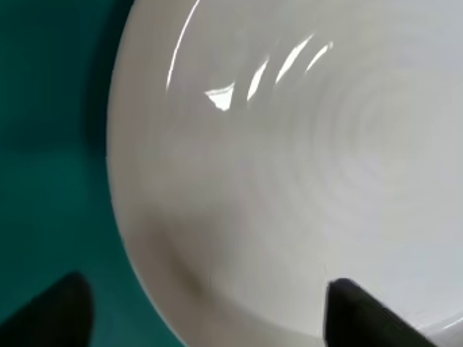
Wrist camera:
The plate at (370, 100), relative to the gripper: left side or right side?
Right, judging by the image.
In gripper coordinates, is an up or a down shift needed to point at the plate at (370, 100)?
Move up.
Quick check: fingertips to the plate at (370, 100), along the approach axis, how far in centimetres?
About 6.2 cm.
